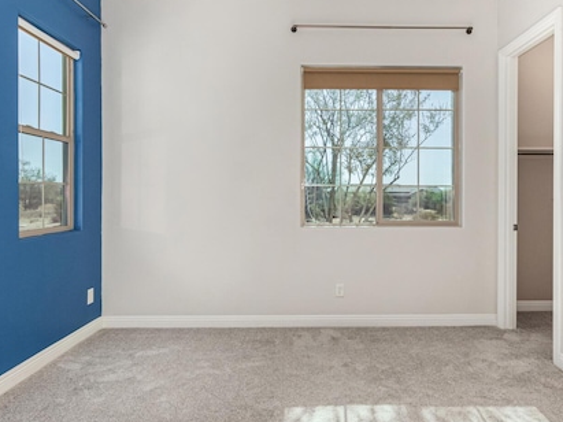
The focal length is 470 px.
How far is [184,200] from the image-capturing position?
3977mm

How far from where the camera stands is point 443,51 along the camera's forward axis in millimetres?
3853

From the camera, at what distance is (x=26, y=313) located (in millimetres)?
2972

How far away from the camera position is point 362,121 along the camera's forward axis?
401cm

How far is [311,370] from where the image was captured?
2987 mm

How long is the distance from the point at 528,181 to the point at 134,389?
3799 millimetres

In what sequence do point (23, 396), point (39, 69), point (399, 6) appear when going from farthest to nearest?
point (399, 6) > point (39, 69) > point (23, 396)

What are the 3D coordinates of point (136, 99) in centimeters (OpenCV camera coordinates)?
(-121, -94, 396)

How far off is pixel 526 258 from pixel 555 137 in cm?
182

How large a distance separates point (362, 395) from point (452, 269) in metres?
1.76

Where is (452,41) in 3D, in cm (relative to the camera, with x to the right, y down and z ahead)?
(146, -144, 384)

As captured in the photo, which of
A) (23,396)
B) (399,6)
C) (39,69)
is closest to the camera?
(23,396)

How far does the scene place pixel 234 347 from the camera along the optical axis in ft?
11.4

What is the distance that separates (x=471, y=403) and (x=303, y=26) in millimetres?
3030

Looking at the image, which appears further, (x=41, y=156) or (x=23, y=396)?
(x=41, y=156)

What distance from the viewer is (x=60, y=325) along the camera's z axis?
3399 millimetres

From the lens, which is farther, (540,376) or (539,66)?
(539,66)

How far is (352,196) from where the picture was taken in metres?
4.04

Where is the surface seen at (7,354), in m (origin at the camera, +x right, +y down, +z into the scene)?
(-1.55, 0.81, 2.79)

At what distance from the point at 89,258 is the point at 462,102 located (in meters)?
3.32

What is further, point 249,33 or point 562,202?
point 249,33

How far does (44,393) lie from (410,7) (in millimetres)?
3808

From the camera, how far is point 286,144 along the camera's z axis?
3923mm
